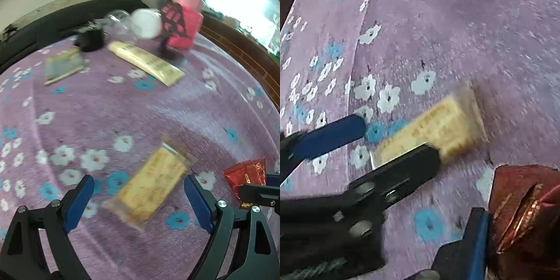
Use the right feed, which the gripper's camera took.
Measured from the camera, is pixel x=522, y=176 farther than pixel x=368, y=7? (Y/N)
N.
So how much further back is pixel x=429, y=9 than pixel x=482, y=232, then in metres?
0.143
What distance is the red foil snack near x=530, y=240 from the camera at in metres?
0.100
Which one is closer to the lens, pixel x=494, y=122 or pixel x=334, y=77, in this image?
pixel x=494, y=122
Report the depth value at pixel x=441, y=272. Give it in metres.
0.088
